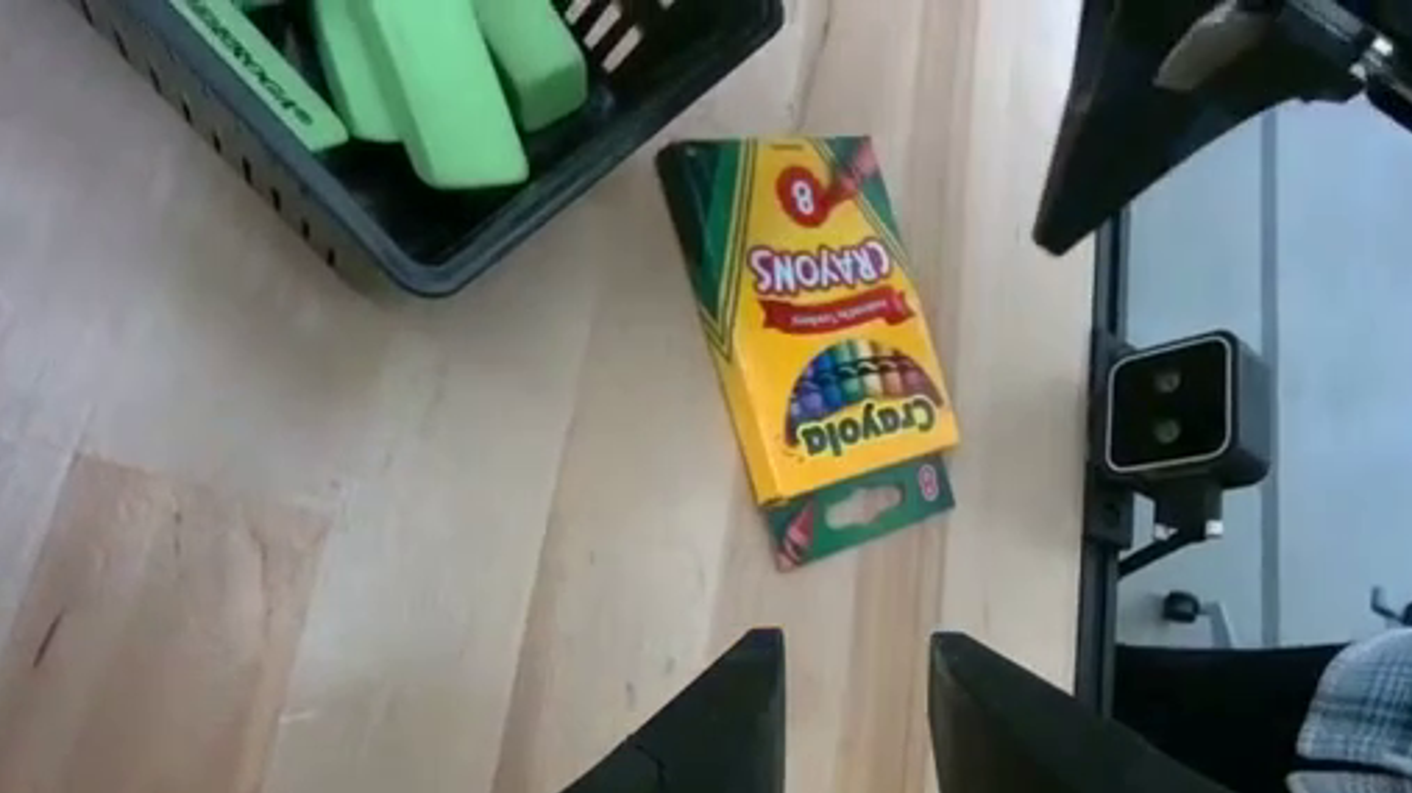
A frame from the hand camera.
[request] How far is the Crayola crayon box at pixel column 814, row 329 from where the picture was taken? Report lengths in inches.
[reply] 9.7 in
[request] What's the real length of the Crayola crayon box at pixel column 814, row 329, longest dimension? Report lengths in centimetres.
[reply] 11.5 cm
